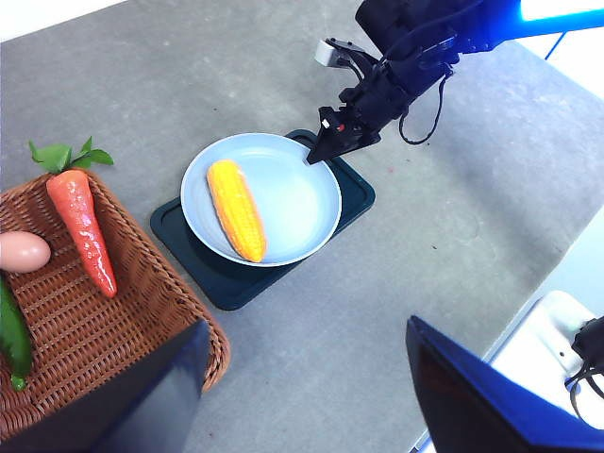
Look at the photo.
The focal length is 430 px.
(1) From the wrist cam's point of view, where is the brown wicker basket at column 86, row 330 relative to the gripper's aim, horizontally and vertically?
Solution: left: 23.0 cm; down: 18.5 cm
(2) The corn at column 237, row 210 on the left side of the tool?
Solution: yes
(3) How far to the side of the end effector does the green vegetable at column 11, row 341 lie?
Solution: left: 28.1 cm
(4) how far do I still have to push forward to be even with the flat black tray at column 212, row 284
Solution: about 34.0 cm
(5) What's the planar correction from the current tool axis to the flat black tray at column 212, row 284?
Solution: left: 11.3 cm; down: 16.7 cm
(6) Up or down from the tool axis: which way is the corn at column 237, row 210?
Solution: down
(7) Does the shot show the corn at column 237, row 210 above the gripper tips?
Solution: yes
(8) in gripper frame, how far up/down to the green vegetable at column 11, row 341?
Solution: down: 17.1 cm
